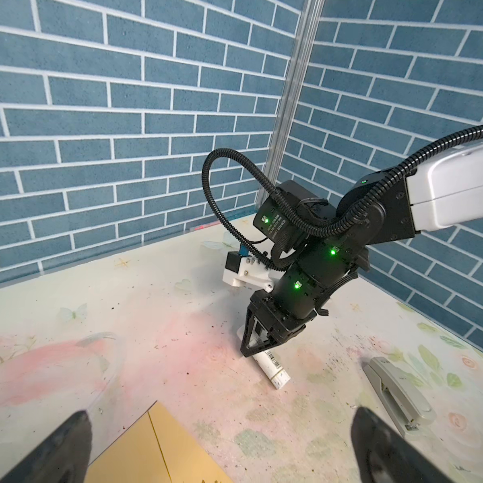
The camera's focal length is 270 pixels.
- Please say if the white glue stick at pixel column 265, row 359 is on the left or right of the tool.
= right
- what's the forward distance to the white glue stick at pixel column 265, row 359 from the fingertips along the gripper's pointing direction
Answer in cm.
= 24.4
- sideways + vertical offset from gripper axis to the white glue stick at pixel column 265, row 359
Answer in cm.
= 7.5 right, then 21.7 down
